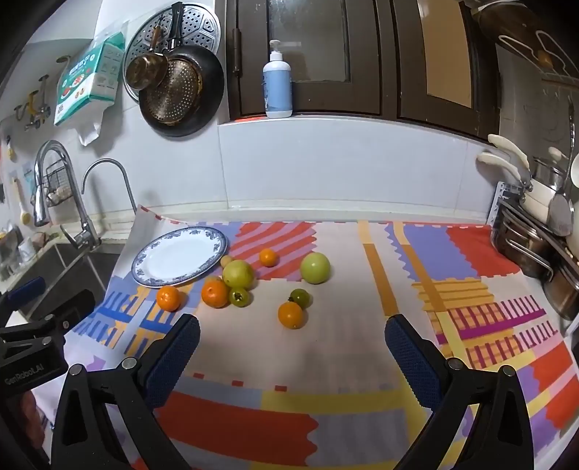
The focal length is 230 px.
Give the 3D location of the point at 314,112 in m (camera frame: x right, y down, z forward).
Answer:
(0.056, -0.285, 0.467)

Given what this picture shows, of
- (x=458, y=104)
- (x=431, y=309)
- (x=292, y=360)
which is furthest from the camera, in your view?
(x=458, y=104)

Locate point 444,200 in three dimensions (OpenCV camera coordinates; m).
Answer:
(0.388, -0.093, 0.466)

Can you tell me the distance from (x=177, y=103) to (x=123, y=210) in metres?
0.397

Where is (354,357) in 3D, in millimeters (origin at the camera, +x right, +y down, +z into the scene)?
(78, 146, 233)

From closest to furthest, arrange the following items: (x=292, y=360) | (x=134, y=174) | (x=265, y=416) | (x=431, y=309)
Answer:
(x=265, y=416) → (x=292, y=360) → (x=431, y=309) → (x=134, y=174)

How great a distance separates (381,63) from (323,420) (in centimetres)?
65.6

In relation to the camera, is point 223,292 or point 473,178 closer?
point 223,292

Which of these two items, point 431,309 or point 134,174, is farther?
point 134,174

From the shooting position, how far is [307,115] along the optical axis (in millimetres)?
450

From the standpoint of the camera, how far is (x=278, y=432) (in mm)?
157

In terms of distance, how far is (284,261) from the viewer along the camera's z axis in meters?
0.410

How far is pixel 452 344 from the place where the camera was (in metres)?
0.220

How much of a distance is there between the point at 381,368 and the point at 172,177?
0.585 metres

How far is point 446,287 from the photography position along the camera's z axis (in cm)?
31.7

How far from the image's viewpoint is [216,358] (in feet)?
0.777

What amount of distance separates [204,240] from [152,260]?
0.421 ft

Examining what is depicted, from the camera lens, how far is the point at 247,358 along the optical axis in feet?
0.783

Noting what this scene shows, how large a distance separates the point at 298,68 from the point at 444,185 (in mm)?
447

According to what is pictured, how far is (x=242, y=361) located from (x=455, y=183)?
58.5 centimetres

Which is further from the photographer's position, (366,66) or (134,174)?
(134,174)

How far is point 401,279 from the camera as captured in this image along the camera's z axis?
0.348 meters

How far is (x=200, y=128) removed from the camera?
1.428 feet
